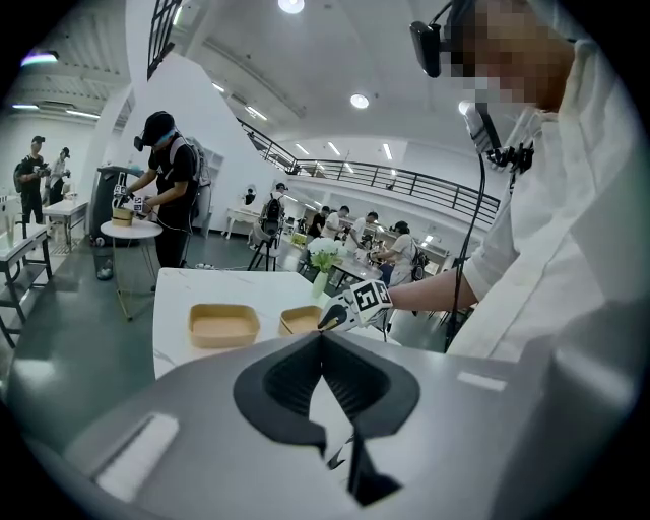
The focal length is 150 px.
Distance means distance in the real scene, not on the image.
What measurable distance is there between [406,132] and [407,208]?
2216 millimetres

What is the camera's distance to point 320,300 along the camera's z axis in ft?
2.32

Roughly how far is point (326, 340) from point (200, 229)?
4547 millimetres

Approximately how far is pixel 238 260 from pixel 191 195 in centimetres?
190.3

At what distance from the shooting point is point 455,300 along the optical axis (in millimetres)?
315

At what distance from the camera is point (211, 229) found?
338.6 centimetres

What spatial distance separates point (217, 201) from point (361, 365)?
445.0 cm

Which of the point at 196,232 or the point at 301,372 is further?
the point at 196,232

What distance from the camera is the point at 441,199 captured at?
3268 millimetres

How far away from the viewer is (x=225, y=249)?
2974 millimetres

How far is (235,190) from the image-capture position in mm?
3558

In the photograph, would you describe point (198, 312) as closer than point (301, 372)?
No

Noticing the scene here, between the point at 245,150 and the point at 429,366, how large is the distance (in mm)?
4910

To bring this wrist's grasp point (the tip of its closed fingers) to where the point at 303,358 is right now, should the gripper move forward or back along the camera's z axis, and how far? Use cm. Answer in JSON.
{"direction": "back", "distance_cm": 2.9}

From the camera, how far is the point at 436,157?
10.689 ft

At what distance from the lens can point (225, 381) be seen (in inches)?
1.81

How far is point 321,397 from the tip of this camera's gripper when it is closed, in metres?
0.28

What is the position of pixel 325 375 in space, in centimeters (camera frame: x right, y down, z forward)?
(0.1, 8.6, 9.5)

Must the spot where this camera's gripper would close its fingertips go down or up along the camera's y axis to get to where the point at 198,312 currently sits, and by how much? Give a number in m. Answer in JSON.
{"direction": "down", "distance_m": 0.088}

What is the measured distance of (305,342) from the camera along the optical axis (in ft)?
0.28

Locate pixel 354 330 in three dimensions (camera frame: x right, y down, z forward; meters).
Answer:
(0.119, 0.285, 0.556)

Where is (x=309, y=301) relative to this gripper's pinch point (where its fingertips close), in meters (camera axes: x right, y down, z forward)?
(-0.074, 0.140, 0.548)

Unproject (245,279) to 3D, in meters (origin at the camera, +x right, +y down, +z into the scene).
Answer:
(-0.342, 0.098, 0.619)

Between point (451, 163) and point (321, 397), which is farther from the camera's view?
point (451, 163)

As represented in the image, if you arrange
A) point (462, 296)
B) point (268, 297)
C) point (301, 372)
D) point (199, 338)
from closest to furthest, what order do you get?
point (301, 372) < point (199, 338) < point (462, 296) < point (268, 297)

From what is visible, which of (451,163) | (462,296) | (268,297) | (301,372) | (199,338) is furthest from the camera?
(451,163)

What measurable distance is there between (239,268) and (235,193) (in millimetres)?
2423
